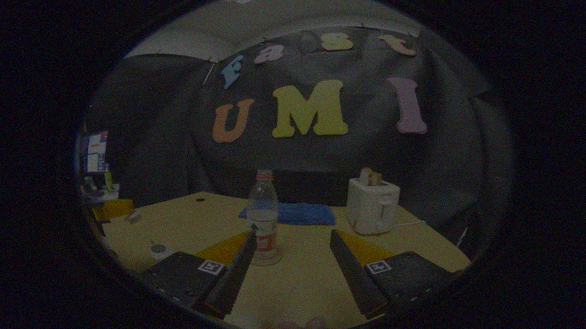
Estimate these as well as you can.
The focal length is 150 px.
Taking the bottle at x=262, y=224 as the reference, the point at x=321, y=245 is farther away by 3.6 in.
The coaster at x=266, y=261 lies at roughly 10.3 in from the camera.
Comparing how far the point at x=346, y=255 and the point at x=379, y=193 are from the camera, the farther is the point at x=379, y=193.
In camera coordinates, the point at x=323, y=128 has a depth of 24.0 in.
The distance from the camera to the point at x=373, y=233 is 14.2 in.
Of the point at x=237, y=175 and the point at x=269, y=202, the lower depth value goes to the point at x=269, y=202.
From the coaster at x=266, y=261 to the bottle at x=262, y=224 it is 4.6 in.
